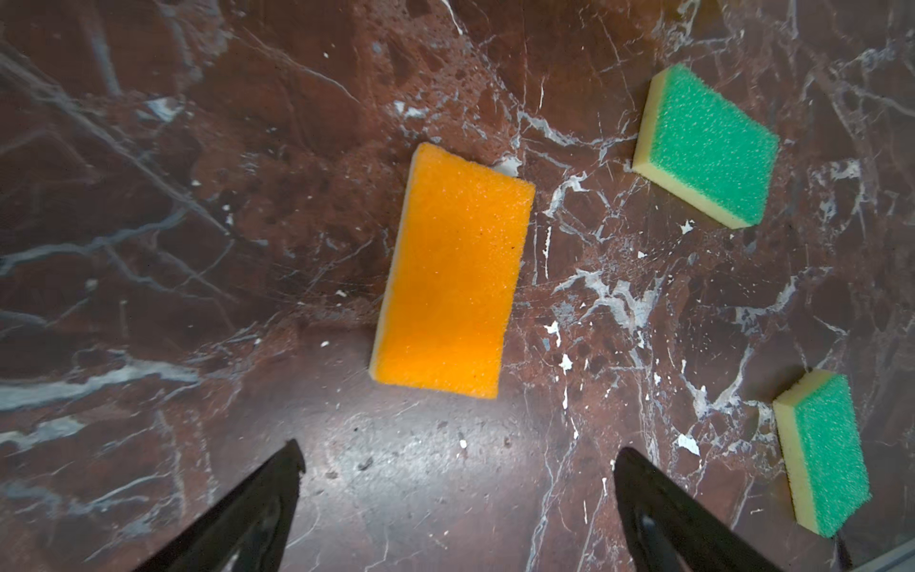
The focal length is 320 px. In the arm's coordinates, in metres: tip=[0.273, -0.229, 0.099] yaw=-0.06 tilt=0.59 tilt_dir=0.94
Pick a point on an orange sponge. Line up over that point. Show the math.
Orange sponge: at (452, 272)
Spot straight below the gripper: (406, 391)
Error right in the image ~ 0.025 m
Error up in the image ~ 0.058 m
Image right, in the arm's axes = (cos(yaw), sin(yaw)) = (cos(-0.06), sin(-0.06)) = (0.998, -0.060)
Image up, in the arm's axes = (-sin(yaw), cos(yaw)) = (0.060, 0.998)
Move = error right * image right + error up * image up = 0.025 * (0.998, -0.060) + 0.058 * (0.060, 0.998) = (0.028, 0.056) m
New position = tip + move = (0.273, -0.229) + (0.028, 0.056) = (0.301, -0.173) m
Length of the move = sqrt(0.028**2 + 0.056**2) = 0.063 m
Already lined up (within 0.02 m)? 0.063 >= 0.02, so no
